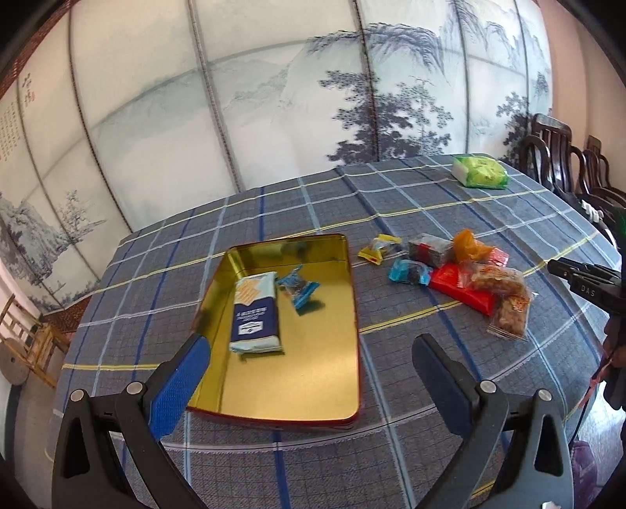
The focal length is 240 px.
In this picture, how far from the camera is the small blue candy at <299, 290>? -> 31 centimeters.
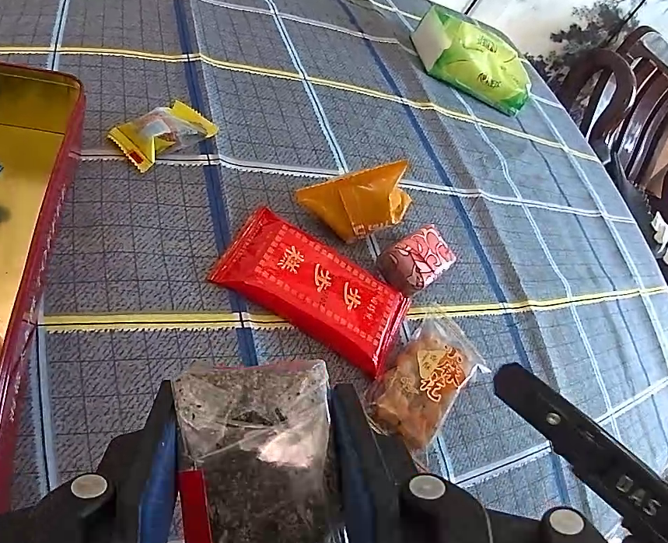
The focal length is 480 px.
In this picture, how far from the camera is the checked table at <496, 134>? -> 51 centimeters.
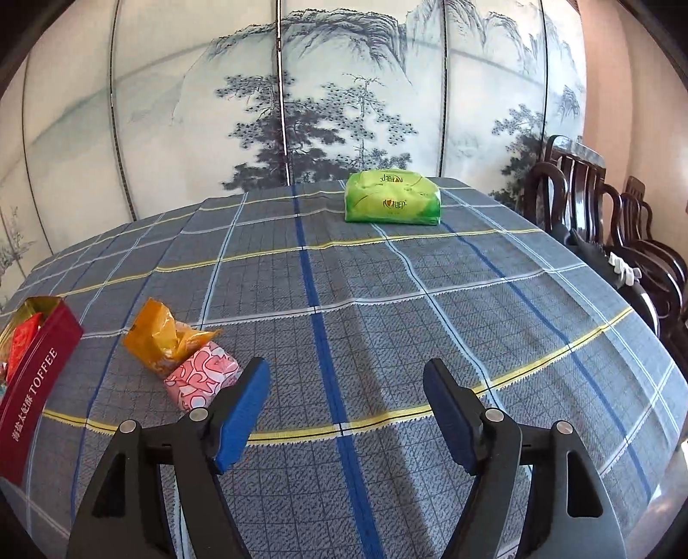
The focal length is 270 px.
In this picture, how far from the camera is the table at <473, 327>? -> 20 centimeters.
